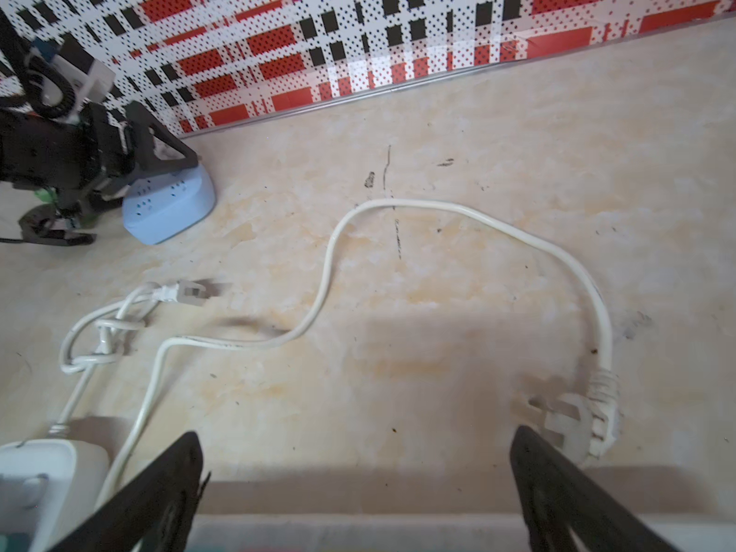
Question: Turn the image upside down: which of the long white power strip seen at [383, 535] or the three-prong plug seen at [577, 424] would now appear lower?
(A) the three-prong plug (B) the long white power strip
Answer: (A)

Question: If a scanner bar swept this photo starting at its right side, which would it pass over sooner, the three-prong plug seen at [577, 424] or the long white power strip seen at [383, 535]?
(A) the long white power strip (B) the three-prong plug
Answer: (B)

Question: Seen from the camera, would moving leftward make the gripper's sideways miss of the three-prong plug seen at [577, 424] worse?
(A) no (B) yes
Answer: (B)

